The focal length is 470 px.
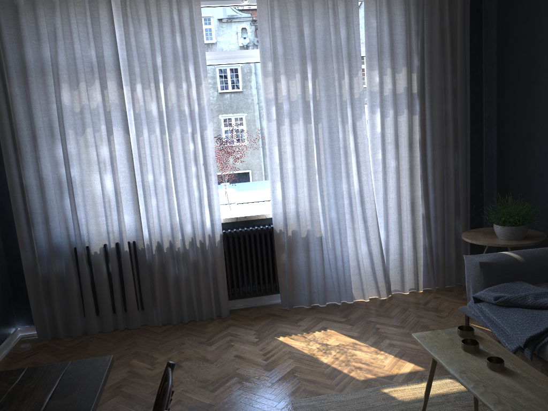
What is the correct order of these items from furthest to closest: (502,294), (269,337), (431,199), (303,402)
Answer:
1. (431,199)
2. (269,337)
3. (502,294)
4. (303,402)

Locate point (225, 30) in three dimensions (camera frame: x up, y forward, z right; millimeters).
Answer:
(1580, 4113, -420)

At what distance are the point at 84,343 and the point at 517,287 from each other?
3.19 metres

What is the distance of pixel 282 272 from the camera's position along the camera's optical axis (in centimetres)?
412

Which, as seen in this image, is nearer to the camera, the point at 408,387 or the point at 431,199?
the point at 408,387

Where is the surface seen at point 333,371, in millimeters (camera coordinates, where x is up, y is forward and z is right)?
(-1011, 3026, 377)

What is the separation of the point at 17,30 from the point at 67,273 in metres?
1.88

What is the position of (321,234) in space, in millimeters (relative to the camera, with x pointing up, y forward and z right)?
(-187, 4120, 416)

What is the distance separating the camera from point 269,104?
3875 mm

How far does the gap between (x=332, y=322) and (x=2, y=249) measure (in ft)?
9.01

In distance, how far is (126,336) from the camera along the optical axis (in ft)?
12.6

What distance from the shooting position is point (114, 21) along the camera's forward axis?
3617 millimetres

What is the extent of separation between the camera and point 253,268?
410 cm

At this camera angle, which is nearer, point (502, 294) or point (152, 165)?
point (502, 294)

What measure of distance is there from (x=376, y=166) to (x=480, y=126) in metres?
1.15

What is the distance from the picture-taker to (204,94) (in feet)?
12.4

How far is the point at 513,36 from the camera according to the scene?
153 inches

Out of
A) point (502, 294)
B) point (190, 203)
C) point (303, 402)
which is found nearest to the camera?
point (303, 402)

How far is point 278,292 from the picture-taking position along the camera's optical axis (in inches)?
170

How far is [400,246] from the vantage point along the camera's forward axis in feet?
14.0

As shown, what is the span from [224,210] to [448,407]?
2.33 meters

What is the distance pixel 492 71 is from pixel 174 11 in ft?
9.08
